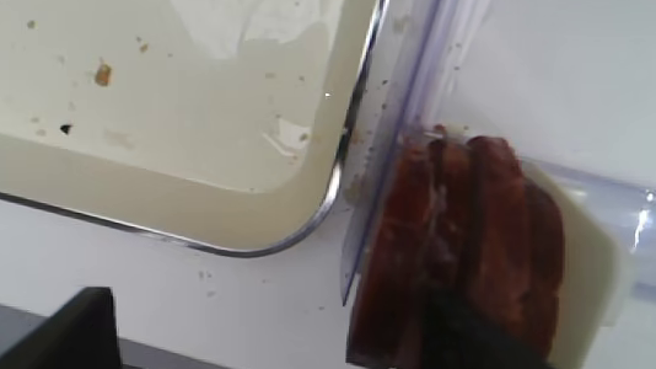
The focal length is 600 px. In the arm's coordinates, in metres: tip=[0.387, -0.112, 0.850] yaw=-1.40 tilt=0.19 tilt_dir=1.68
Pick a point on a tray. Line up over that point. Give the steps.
Tray: pixel (139, 62)
Spot straight below the gripper: (311, 196)
Offset right in the picture ≈ -0.057 m
Offset up in the picture ≈ 0.037 m
Picture right, in the arm's axes = (cos(yaw), sin(yaw)) = (cos(-1.40), sin(-1.40)) = (0.170, -0.985)
Picture up, in the arm's axes = (-sin(yaw), cos(yaw)) = (0.985, 0.170)
Move = offset right × picture right + offset up × picture up = -0.057 × (0.170, -0.985) + 0.037 × (0.985, 0.170) = (0.027, 0.062) m
Target = tip + move = (0.387, -0.112) + (0.027, 0.062) = (0.414, -0.050) m
Distance to move = √(0.027² + 0.062²) = 0.068 m
Already lined up (within 0.02 m)? 0.068 ≥ 0.02, so no
